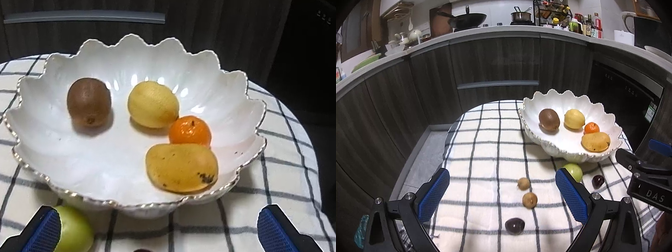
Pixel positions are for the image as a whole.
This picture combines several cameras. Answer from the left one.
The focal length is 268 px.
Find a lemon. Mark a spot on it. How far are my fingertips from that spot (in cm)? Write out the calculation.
Where the fingertips would meet: pixel (161, 206), depth ≈ 12.9 cm
Lemon: pixel (153, 104), depth ≈ 29.9 cm
Forward = object depth − fingertip depth = 29.9 − 12.9 = 17.0 cm
Right of the fingertips ≈ -0.7 cm
Down from the fingertips ≈ -6.9 cm
Distance = √(forward² + right² + down²) = √(17.0² + (-0.7)² + (-6.9)²) = 18.4 cm
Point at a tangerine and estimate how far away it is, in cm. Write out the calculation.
Position in the image: (189, 131)
Edge pixels: (168, 128), (211, 131)
Size in pixels = √((211 − 168)² + (131 − 128)²) = 43 px
Physical size ≈ 4.6 cm
Distance from the camera = focal length × physical size / size in pixels = 268 × 4.6 / 43 = 28.7 cm
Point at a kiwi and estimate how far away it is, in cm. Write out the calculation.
Position in the image: (88, 105)
Edge pixels: (88, 77), (88, 127)
Size in pixels = 127 − 77 = 50 px
Physical size ≈ 5.9 cm
Distance from the camera = focal length × physical size / size in pixels = 268 × 5.9 / 50 = 31.6 cm
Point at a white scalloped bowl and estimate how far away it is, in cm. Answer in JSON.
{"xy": [51, 133], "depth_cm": 29.9}
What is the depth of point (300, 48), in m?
0.686
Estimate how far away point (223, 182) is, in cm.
23.3
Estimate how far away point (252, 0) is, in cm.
75.6
